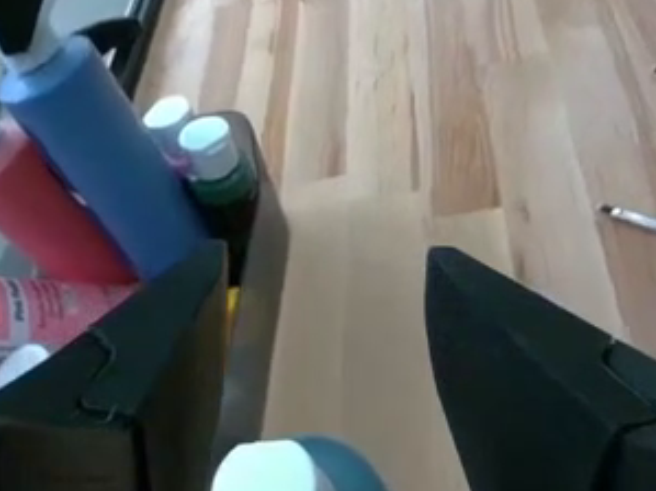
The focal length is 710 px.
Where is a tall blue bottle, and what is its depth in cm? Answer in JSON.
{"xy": [64, 97], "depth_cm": 31.2}
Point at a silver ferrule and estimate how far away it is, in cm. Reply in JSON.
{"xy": [643, 222], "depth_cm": 35.2}
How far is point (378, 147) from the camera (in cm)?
45.8
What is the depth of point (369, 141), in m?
0.464
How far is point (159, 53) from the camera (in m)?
0.627
